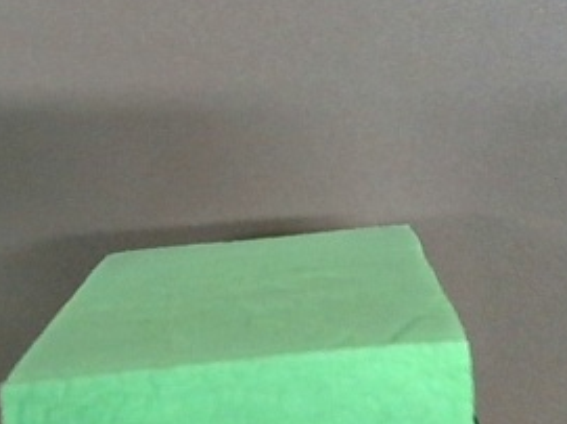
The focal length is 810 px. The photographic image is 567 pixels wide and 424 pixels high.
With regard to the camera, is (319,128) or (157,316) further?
(319,128)

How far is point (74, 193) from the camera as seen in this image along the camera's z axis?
207 mm

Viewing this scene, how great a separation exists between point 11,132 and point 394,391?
130mm

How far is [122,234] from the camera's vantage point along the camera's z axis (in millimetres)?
208

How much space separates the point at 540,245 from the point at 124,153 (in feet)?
0.347

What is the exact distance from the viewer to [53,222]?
0.209m

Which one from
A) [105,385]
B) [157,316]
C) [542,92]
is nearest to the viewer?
[105,385]

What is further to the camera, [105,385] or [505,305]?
[505,305]

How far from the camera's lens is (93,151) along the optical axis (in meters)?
0.204

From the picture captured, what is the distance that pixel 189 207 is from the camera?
205 mm

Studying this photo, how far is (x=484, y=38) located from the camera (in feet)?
0.618

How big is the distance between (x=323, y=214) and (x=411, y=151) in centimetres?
2.7

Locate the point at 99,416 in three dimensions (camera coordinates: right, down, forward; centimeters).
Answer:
(-2.5, 2.7, 11.5)

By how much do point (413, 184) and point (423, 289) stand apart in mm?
68

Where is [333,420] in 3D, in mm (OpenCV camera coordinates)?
(7, 29, 116)

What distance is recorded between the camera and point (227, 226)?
0.206 metres

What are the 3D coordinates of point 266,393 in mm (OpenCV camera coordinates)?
(-2, 25, 115)

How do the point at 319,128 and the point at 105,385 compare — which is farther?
the point at 319,128

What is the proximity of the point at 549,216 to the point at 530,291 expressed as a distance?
0.065 feet

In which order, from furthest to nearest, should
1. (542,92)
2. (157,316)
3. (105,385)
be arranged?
(542,92) → (157,316) → (105,385)

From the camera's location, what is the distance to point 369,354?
0.372 ft

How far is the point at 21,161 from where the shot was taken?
20.6 cm
